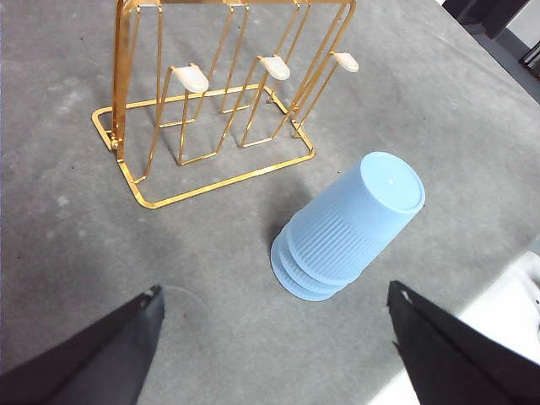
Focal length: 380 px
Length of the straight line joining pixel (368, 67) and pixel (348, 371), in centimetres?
The actual distance between pixel (368, 67) and pixel (348, 371) is close to 50.4 cm.
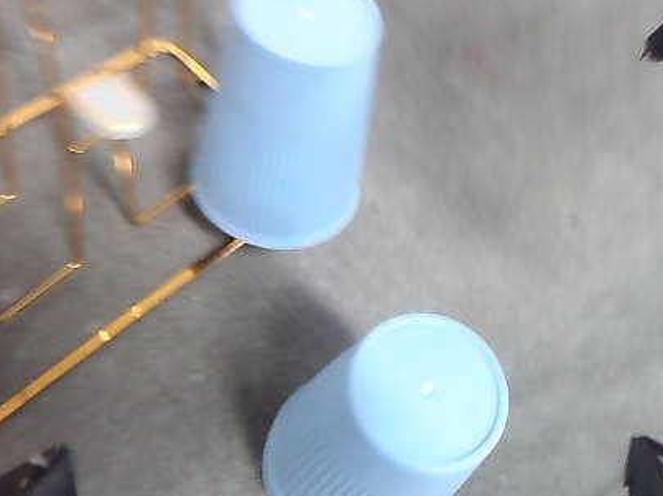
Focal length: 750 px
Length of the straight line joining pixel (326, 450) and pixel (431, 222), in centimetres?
The actual distance between pixel (326, 450) and pixel (431, 222) is close to 21.4 cm.
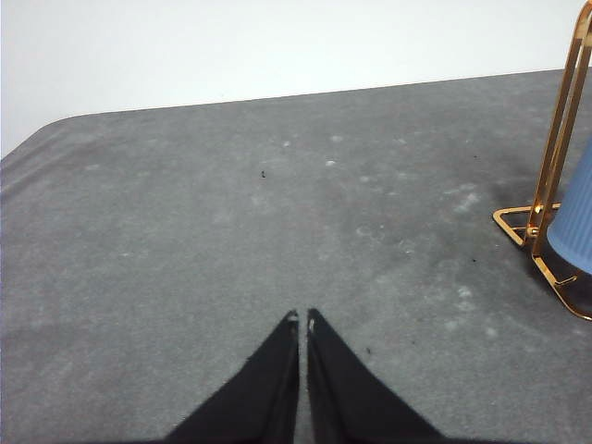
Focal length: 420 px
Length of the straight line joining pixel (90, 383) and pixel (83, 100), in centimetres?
The actual distance between pixel (90, 383) and pixel (83, 100) is close to 56.2 cm.
